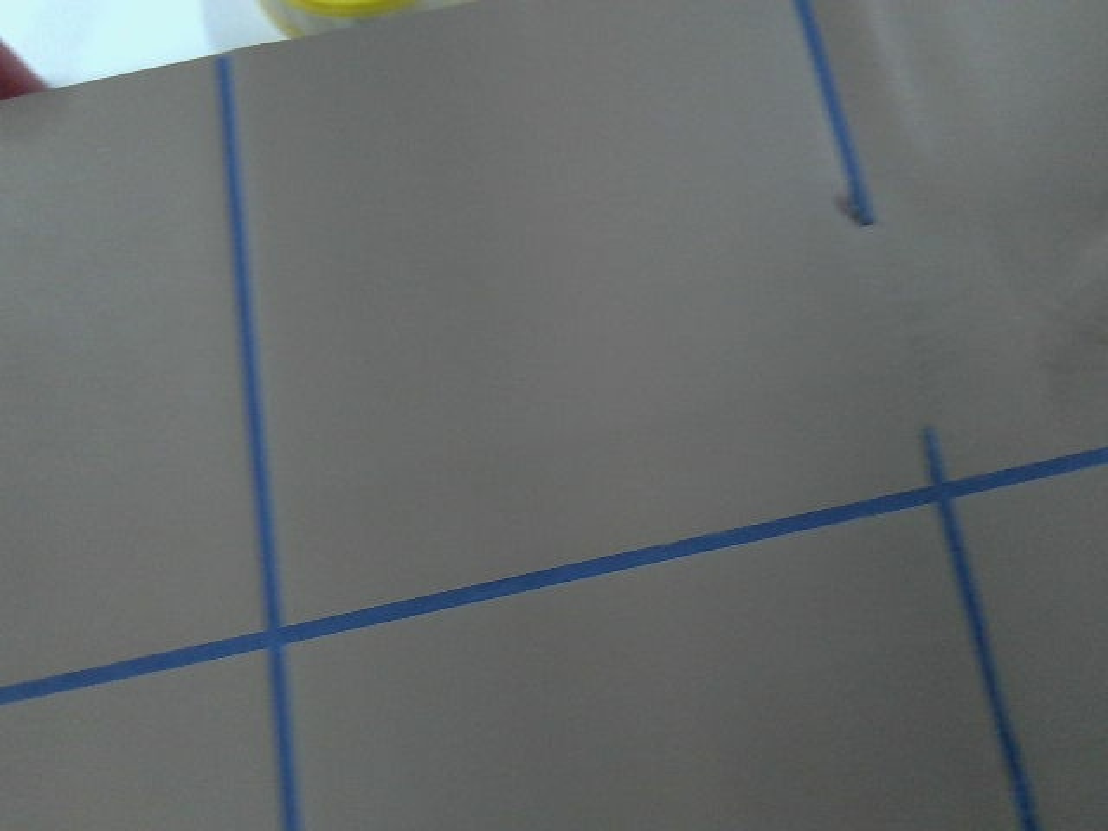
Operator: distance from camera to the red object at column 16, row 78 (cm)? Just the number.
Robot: 55.7
